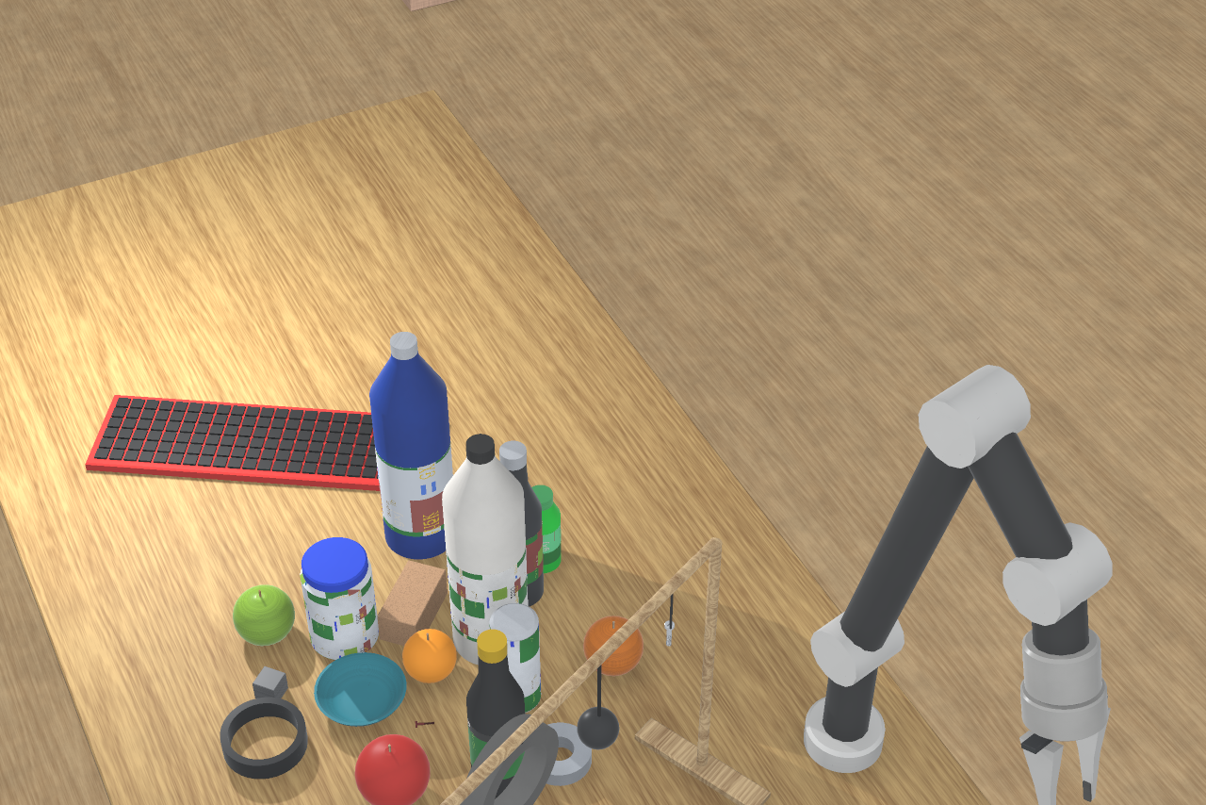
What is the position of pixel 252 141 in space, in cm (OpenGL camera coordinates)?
(-53.9, 40.1, -290.6)

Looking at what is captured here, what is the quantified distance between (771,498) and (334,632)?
1.45 m

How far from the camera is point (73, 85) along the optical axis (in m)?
4.40

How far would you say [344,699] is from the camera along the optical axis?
2.11 m

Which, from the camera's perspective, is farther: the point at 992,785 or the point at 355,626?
the point at 992,785

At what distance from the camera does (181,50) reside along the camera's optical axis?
14.807 feet

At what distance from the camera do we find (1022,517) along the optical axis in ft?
5.40

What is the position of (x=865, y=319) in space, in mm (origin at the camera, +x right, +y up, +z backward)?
(528, 168, -3794)

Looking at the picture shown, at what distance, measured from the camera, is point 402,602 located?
216.4cm

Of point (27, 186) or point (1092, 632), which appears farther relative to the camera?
point (27, 186)

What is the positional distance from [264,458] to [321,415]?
0.333ft

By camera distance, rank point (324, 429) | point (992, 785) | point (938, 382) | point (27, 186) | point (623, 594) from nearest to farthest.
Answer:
point (623, 594) → point (324, 429) → point (992, 785) → point (938, 382) → point (27, 186)

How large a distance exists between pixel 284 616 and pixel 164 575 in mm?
198

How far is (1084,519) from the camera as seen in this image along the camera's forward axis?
3.39 m

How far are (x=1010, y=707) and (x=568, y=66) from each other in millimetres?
2040

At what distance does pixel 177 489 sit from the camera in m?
2.36

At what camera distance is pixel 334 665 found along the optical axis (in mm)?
2123
